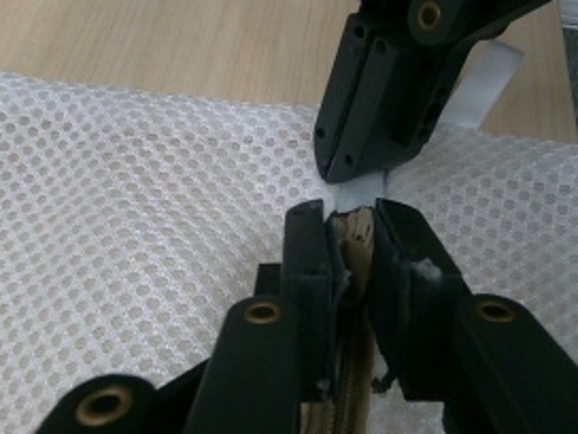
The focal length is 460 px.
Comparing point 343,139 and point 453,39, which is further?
point 343,139

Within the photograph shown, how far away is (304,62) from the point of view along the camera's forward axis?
14.9 centimetres

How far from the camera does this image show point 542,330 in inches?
2.28

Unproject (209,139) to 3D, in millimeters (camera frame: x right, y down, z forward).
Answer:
(-21, -21, 126)

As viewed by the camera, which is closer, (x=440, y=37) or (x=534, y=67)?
(x=440, y=37)

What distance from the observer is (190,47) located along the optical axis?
0.151 metres

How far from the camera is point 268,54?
0.150 metres

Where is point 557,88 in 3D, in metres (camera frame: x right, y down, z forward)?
(0.083, -0.040, 0.136)

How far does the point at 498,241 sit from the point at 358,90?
0.049 metres

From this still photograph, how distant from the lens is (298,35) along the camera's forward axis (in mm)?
154

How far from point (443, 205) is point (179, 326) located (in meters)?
0.069

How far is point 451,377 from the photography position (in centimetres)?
6.6

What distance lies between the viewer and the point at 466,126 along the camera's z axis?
0.122 m

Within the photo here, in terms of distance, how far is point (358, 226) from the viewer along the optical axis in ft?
0.316

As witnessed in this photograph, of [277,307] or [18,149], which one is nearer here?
[277,307]

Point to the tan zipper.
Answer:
(345, 392)

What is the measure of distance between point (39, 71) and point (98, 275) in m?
0.076

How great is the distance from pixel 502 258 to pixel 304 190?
0.050 meters
